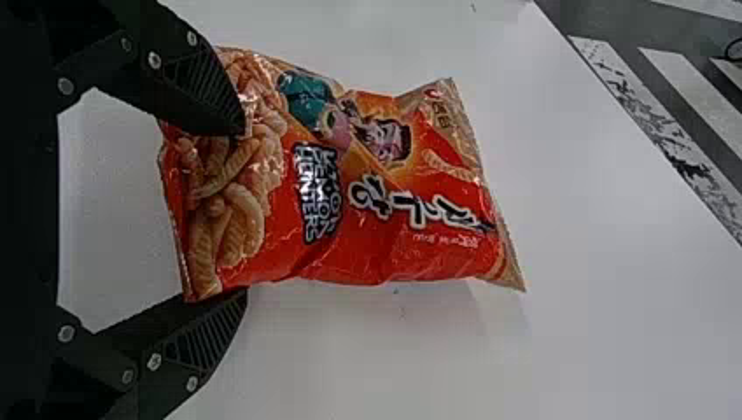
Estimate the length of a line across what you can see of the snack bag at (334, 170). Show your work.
Physical span ≈ 17.3 cm
Opposite edges: (162, 176), (480, 166)
Span in the image = √((480 - 162)² + (176 - 166)²) = 318 px
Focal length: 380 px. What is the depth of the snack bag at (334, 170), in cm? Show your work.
Distance from the camera = focal length · physical span / span in the image = 380 · 17.3 / 318 = 20.7 cm
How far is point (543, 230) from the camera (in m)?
0.307
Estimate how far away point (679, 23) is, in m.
3.437
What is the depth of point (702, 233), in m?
0.374
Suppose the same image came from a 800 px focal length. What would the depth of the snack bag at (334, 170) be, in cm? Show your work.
Distance from the camera = focal length · physical span / span in the image = 800 · 17.3 / 318 = 43.5 cm
